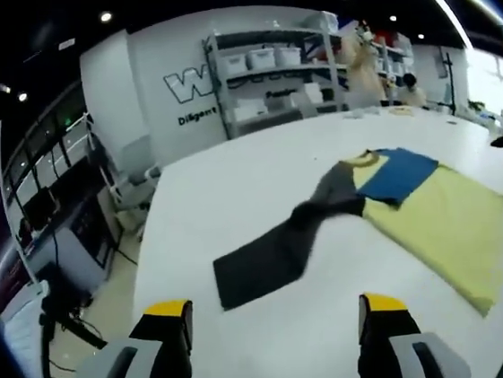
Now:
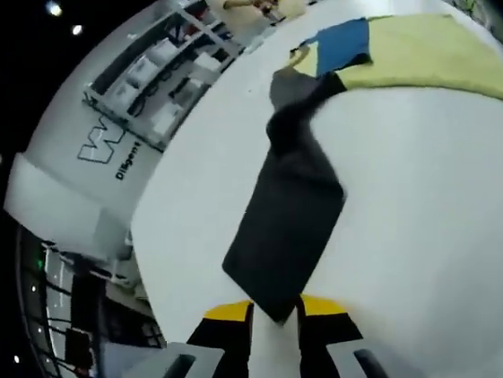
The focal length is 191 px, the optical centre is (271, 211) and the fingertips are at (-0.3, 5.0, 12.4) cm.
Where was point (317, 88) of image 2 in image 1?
[344, 202]
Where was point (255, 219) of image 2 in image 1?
[246, 253]
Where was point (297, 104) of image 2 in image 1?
[321, 205]
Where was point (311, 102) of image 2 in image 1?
[332, 209]
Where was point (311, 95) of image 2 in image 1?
[335, 205]
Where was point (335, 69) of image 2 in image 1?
[369, 196]
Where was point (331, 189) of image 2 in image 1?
[296, 268]
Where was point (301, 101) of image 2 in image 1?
[326, 205]
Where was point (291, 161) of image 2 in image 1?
[292, 236]
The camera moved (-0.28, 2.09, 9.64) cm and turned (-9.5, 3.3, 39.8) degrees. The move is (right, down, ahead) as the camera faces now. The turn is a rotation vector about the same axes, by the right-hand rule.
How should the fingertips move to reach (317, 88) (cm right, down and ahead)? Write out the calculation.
In image 1: (344, 202)
Lens distortion: too large to triangulate
Depth ≈ 18.4 cm
Right of the camera ≈ 5.4 cm
Down from the camera ≈ -14.3 cm
Offset = (right, down, depth) - fingertips = (5.4, -14.3, 18.4) - (-0.3, 5.0, 12.4) = (5.7, -19.3, 6.0) cm
If I closed now, would that point be between the fingertips? no
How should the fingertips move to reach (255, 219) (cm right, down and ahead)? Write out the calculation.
In image 1: (246, 253)
Lens distortion: too large to triangulate
Depth ≈ 17.9 cm
Right of the camera = (x - centre x) * depth / focal length = (255 - 271) * 17.9 / 191 = -1.5 cm
Down from the camera = (y - centre y) * depth / focal length = (219 - 211) * 17.9 / 191 = 0.7 cm
Offset = (right, down, depth) - fingertips = (-1.5, 0.7, 17.9) - (-0.3, 5.0, 12.4) = (-1.2, -4.3, 5.5) cm
If I closed now, would that point be between the fingertips? no
